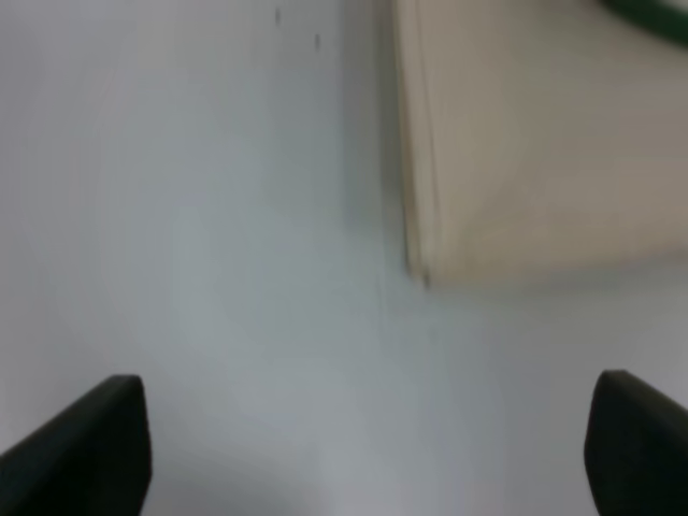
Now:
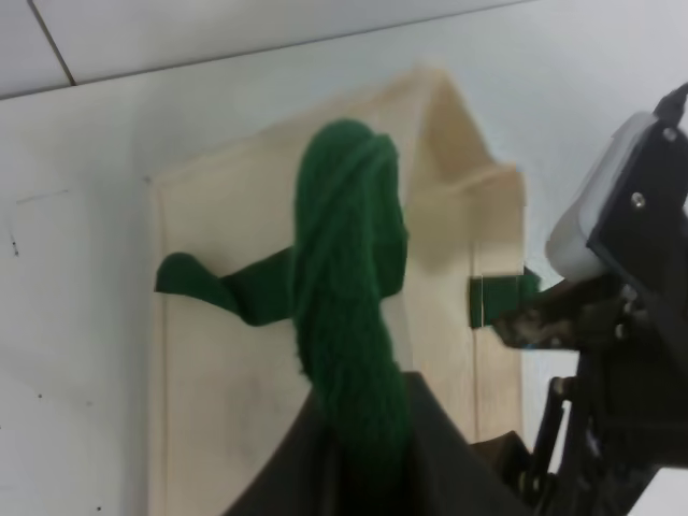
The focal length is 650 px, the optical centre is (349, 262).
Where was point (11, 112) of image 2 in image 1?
out of view
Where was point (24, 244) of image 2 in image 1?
out of view
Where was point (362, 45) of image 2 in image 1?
out of view
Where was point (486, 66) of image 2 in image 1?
out of view
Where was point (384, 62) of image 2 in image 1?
out of view
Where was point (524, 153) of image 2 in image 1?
out of view
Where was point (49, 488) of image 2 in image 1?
out of view
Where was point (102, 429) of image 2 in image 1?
out of view
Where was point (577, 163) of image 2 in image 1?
out of view
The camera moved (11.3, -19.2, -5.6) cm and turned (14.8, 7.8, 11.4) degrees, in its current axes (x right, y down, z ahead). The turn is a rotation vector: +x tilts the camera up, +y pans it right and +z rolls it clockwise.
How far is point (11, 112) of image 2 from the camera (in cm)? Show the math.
Match in image 1: out of view, so can't triangulate
Estimated depth ≈ 45.8 cm
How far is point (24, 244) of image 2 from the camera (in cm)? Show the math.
Match in image 1: out of view, so can't triangulate
Estimated depth ≈ 44.0 cm
